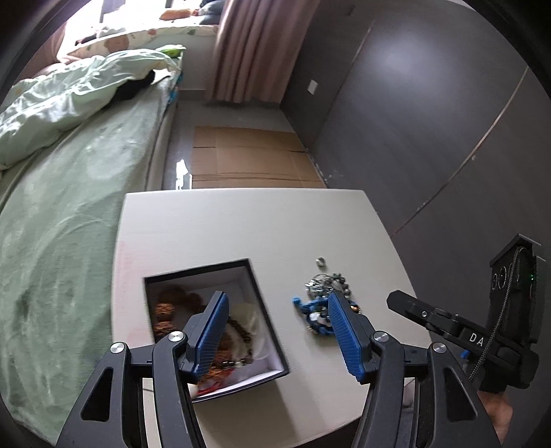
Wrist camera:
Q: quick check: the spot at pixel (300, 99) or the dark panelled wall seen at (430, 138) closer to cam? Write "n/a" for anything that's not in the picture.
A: the dark panelled wall seen at (430, 138)
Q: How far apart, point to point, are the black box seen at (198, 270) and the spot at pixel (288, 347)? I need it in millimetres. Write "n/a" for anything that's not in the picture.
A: 131 millimeters
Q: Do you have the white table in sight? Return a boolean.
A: true
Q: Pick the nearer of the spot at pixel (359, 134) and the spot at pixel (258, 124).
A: the spot at pixel (359, 134)
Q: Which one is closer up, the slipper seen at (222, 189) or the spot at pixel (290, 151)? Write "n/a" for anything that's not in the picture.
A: n/a
